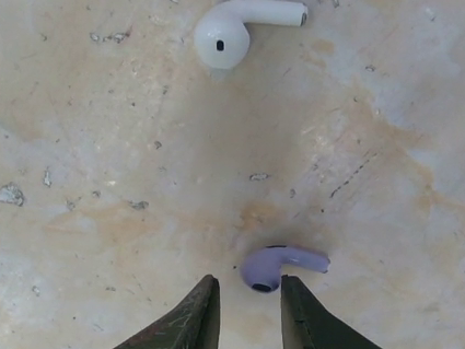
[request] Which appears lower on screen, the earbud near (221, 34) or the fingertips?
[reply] the fingertips
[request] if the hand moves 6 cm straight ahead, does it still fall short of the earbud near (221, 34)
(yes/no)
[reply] no
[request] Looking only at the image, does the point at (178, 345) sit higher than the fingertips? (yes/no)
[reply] no
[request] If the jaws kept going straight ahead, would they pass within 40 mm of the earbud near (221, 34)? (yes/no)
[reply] no
